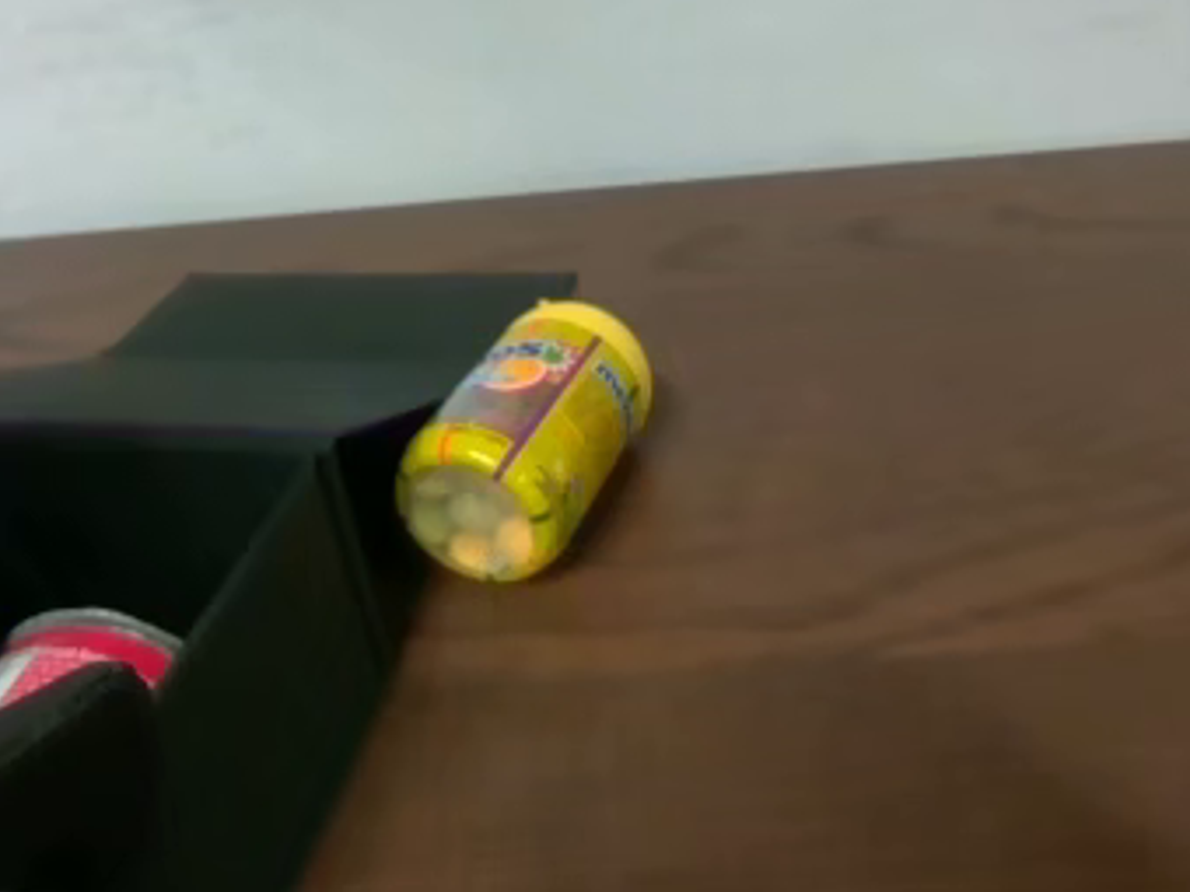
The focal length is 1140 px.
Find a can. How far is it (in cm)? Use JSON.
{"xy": [537, 425], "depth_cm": 34.4}
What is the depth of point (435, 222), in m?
0.618
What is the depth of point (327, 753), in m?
0.289
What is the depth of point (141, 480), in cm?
29.9
